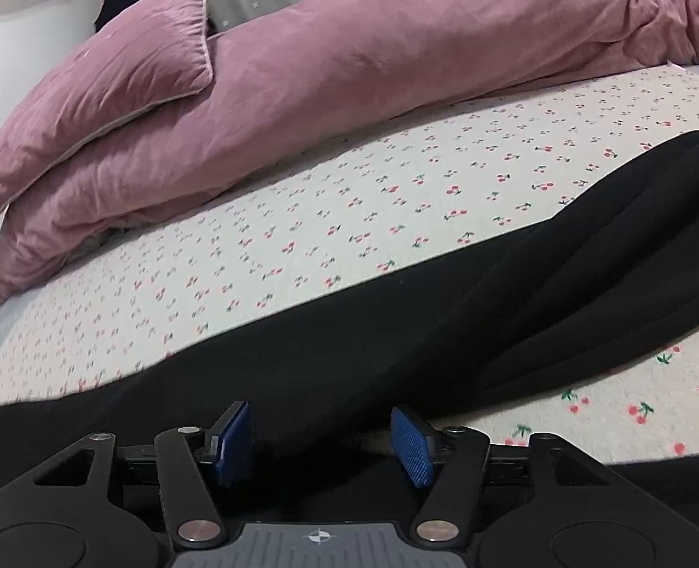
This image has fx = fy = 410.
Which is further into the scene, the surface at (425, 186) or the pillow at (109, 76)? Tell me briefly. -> The pillow at (109, 76).
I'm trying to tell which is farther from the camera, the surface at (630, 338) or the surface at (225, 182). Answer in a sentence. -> The surface at (225, 182) is the farther one.
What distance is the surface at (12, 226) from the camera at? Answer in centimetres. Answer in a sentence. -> It's roughly 58.2 cm from the lens.
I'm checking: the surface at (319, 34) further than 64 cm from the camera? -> No.
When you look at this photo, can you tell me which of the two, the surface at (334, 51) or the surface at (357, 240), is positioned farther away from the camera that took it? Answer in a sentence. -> The surface at (334, 51) is more distant.
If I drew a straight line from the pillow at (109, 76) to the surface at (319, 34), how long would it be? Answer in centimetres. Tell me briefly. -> 29.8 cm
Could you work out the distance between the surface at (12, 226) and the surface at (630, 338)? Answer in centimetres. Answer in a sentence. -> The distance is about 89.1 cm.
